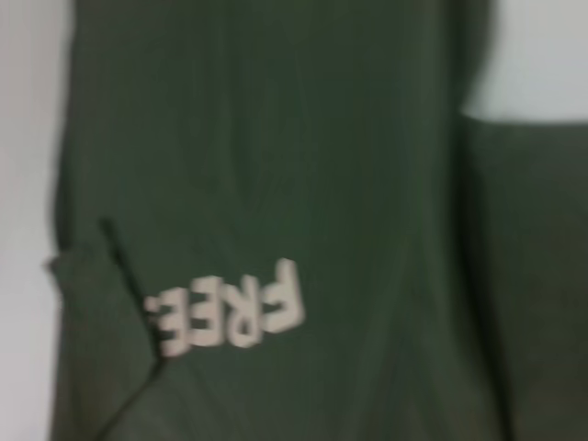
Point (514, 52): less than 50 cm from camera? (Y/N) Y
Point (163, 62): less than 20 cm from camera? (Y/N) N
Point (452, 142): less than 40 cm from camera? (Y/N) Y
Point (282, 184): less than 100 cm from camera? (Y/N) Y
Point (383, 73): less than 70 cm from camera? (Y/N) Y
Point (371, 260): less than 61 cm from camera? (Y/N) Y
